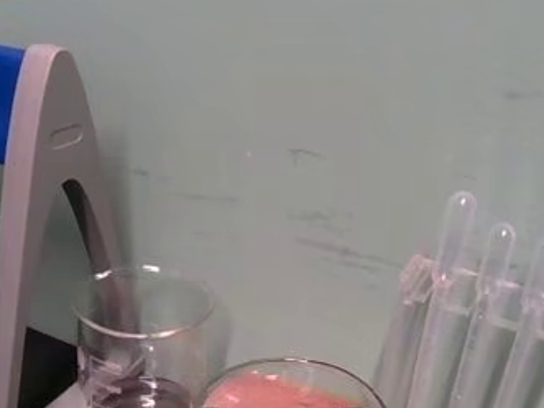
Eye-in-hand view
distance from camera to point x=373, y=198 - 15.9in
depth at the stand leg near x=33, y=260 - 15.1in
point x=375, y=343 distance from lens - 17.0in
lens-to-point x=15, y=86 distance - 14.8in
